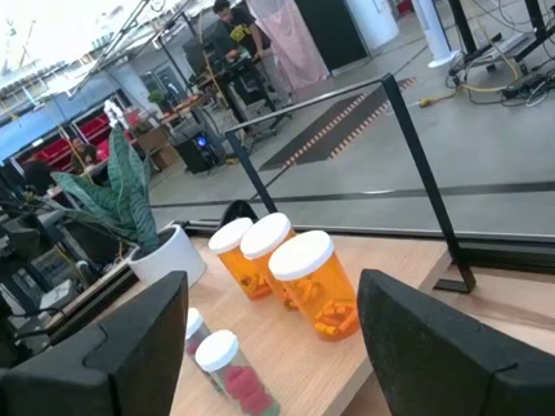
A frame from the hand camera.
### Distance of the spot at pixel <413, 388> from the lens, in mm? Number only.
81

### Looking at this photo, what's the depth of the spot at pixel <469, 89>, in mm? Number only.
2965

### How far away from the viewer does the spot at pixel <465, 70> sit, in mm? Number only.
3105

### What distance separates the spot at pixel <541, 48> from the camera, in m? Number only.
2.791

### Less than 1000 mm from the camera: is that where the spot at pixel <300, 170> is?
nope

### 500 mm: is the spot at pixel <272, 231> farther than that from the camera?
nope

